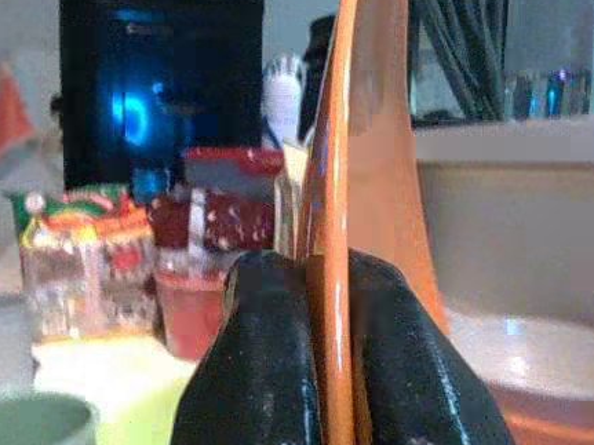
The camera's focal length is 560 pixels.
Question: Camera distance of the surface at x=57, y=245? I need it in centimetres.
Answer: 59.9 centimetres.

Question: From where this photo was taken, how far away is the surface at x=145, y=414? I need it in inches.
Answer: 16.3 inches.

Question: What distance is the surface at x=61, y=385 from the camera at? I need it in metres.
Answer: 0.499 metres.

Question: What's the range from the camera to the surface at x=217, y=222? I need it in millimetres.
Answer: 654 millimetres.

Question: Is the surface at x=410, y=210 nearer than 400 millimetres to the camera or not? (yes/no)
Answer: Yes.

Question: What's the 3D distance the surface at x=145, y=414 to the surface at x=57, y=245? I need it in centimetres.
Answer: 26.5 centimetres.

